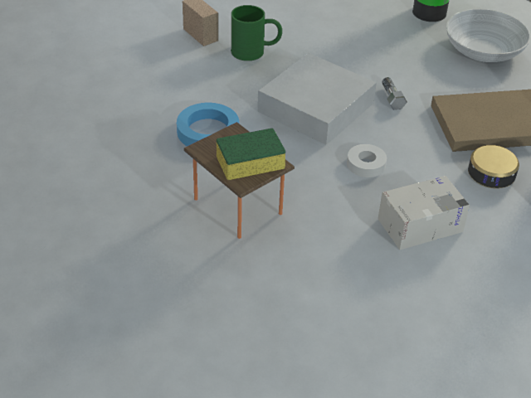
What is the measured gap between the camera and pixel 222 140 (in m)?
1.43

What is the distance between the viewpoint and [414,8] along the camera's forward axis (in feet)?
6.53

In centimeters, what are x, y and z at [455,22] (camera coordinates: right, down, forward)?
(40.6, -37.6, 192.2)

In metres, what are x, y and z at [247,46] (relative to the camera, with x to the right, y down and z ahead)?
(-0.036, -0.310, 1.825)

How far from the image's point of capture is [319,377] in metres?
1.28

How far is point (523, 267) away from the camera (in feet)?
4.75

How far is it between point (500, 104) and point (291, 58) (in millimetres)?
433

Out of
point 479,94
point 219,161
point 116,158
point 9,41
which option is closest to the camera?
point 219,161

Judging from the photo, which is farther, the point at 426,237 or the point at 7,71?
the point at 7,71

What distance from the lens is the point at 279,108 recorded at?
1.68 metres

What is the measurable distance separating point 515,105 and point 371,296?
563 millimetres

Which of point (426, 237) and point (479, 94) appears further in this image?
point (479, 94)

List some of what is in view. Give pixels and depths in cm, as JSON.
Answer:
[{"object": "box", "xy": [200, 21], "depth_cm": 185.1}]

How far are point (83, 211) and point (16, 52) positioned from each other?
507mm

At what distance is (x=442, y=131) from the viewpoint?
5.572 ft

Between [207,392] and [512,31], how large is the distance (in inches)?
43.15

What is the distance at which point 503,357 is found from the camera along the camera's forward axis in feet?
4.31

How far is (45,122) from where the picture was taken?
168.3 centimetres
